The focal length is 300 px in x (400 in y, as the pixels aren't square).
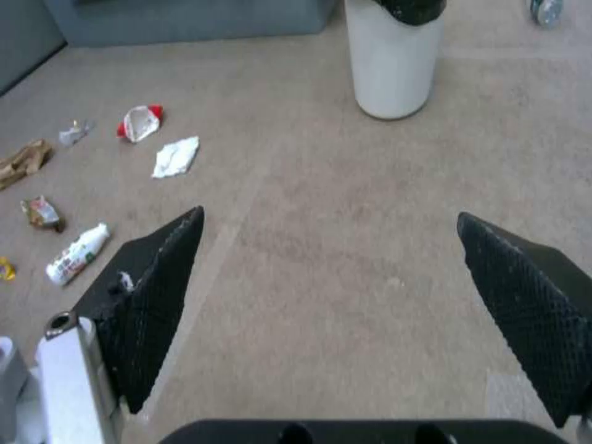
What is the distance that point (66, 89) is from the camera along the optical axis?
1.31 metres

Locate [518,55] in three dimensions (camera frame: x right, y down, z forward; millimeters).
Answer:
(601, -346, 805)

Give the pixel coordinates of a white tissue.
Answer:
[177, 156]

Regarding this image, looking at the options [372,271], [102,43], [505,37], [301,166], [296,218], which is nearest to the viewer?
[372,271]

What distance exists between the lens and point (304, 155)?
2.513 ft

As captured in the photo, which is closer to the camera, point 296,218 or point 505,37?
point 296,218

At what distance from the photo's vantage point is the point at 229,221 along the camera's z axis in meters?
0.70

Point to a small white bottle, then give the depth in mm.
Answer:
(76,254), 685 mm

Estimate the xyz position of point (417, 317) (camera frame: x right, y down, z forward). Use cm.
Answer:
(20.1, 11.3, 49.5)

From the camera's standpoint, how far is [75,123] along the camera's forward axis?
3.565ft

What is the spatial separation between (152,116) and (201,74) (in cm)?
25.6

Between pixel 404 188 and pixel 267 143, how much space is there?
37.2 centimetres

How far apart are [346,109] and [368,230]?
0.34 metres

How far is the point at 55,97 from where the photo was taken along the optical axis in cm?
129.2

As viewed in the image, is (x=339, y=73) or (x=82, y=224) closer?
(x=82, y=224)

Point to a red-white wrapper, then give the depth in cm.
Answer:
(140, 121), 94.7 cm

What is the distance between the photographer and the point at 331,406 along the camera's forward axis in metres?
0.45

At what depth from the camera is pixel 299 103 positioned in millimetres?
892

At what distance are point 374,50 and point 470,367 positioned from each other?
1.694 ft

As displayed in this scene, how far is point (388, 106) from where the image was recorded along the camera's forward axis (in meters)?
0.74
